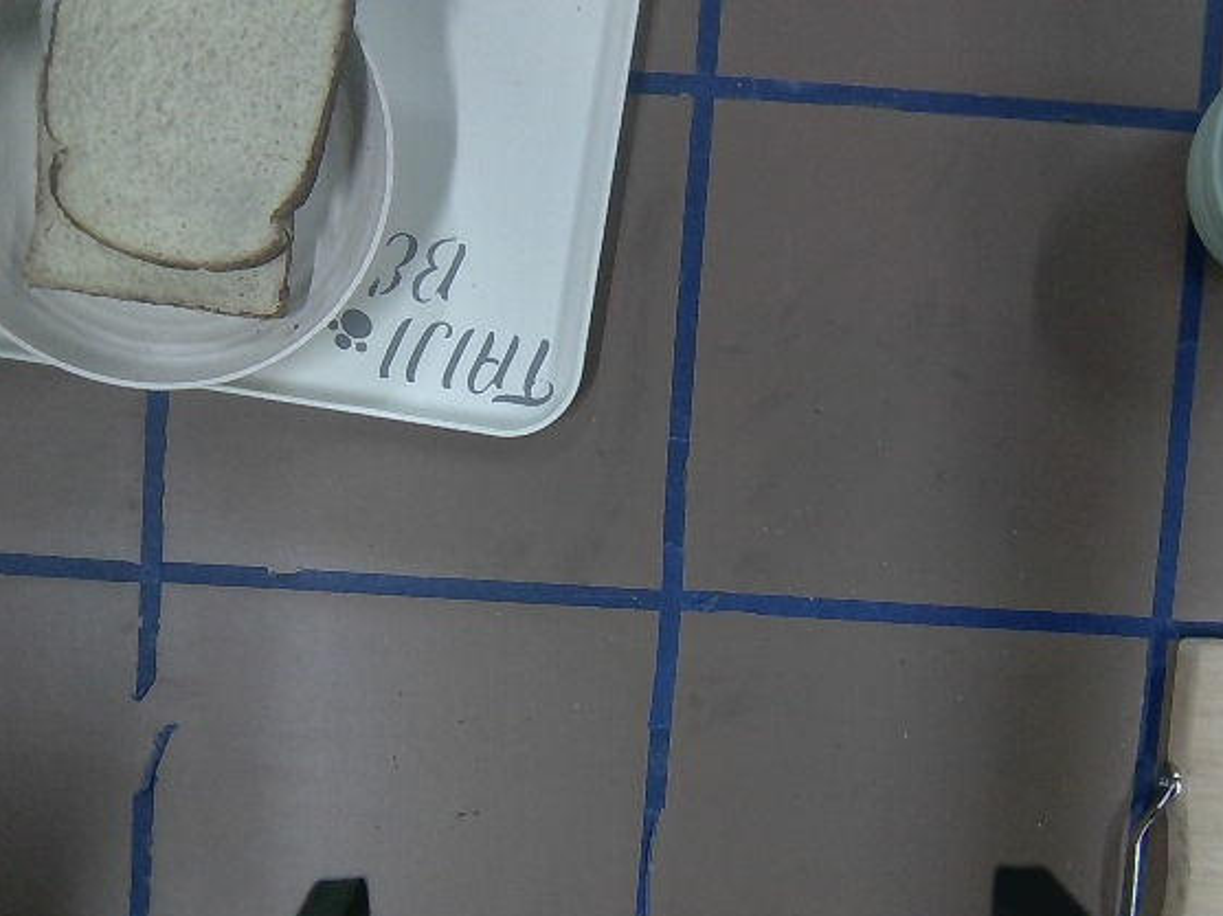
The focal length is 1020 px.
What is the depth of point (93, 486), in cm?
47.6
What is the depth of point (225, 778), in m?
0.485
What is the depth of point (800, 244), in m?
0.474
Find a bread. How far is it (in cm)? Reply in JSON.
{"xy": [187, 108], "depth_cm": 41.7}
